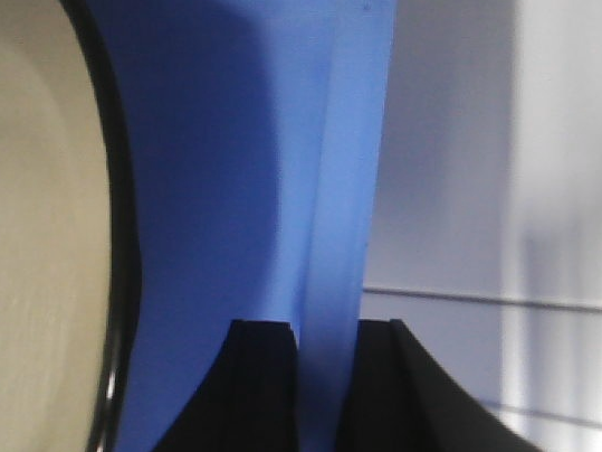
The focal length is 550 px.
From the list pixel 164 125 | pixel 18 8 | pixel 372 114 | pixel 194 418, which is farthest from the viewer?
pixel 164 125

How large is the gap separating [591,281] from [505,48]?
0.293ft

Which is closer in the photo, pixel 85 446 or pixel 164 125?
pixel 85 446

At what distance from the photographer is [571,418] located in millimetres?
194

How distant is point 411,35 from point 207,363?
0.497 feet

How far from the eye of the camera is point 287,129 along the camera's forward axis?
0.20m

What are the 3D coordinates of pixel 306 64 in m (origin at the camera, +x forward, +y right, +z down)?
(0.201, 0.002, -0.059)

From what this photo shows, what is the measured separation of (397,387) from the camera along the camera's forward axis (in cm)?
8.5

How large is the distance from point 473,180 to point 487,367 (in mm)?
71

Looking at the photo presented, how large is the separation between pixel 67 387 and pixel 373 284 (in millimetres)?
129

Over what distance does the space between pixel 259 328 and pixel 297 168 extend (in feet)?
0.34

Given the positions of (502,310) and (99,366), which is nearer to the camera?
(99,366)

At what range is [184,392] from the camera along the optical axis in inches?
7.70

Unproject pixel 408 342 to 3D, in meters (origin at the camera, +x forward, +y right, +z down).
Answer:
(0.094, 0.018, 0.020)

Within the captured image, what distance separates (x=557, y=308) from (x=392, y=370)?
0.13m

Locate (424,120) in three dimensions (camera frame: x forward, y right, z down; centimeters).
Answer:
(22.2, 5.0, -4.3)

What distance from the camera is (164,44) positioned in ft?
0.74

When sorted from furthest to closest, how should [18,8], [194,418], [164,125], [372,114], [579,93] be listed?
[164,125]
[579,93]
[18,8]
[372,114]
[194,418]

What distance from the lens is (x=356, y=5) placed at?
95 mm

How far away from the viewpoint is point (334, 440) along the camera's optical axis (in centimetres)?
8.5

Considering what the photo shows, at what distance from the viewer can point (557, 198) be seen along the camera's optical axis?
0.20 meters

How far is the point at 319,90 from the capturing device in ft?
0.64

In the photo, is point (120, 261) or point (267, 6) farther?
point (267, 6)
